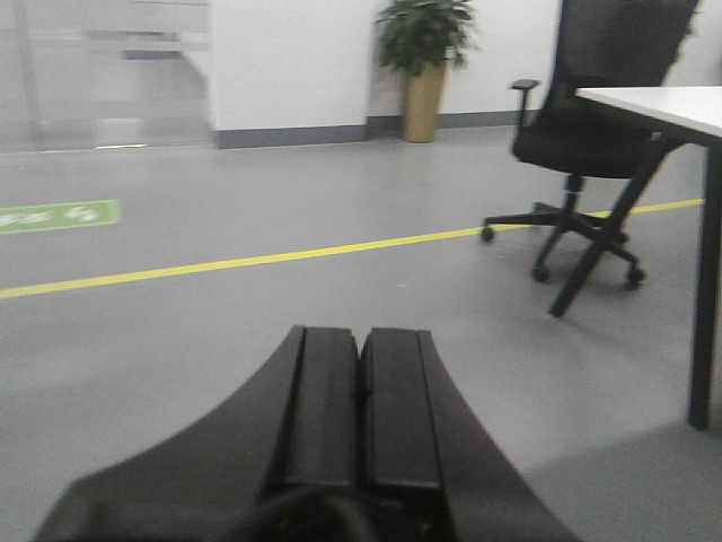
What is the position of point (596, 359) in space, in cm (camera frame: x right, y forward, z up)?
(72.2, 163.7, -33.1)

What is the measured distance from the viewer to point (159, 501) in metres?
0.07

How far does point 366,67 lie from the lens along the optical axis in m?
3.53

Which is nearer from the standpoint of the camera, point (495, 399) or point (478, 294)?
point (495, 399)

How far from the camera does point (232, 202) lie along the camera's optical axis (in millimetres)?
2602

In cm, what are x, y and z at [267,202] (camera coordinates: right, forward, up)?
(-37.8, 262.8, 20.4)

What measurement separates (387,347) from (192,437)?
4.3cm

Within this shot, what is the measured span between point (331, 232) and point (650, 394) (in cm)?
130.8

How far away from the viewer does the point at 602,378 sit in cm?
156.0

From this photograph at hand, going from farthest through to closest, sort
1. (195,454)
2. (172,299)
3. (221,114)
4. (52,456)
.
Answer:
(221,114) → (172,299) → (52,456) → (195,454)

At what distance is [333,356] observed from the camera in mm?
111

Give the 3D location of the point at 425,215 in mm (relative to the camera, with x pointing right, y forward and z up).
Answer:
(362, 2601, 144)

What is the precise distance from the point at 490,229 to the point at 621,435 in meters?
1.11

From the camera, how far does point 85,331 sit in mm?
1616

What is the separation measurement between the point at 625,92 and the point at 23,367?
1826 mm

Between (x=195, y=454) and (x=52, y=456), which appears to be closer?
(x=195, y=454)

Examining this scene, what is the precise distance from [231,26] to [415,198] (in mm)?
1433

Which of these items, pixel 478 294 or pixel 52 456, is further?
pixel 478 294

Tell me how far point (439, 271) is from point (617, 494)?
3.303ft

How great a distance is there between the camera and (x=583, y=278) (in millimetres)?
1740

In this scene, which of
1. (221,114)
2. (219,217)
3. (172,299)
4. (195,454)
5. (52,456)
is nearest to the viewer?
(195,454)

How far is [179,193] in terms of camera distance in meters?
2.67

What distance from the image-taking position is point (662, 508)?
1178 mm
